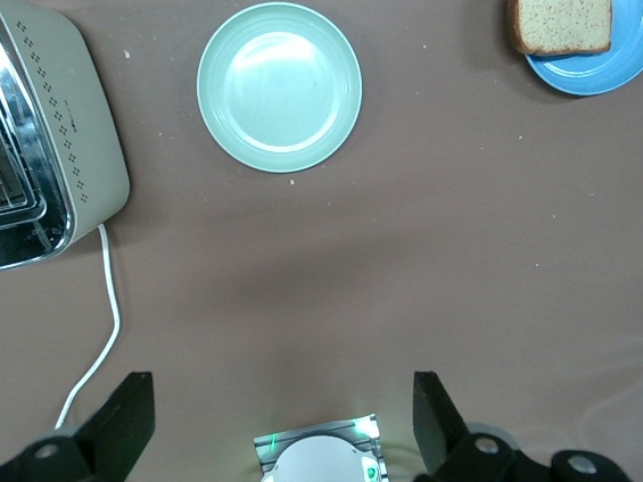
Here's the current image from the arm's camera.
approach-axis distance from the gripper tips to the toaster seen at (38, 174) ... 225 mm
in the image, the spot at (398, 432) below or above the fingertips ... below
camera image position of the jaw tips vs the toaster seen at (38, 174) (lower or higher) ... lower
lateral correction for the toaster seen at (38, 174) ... left
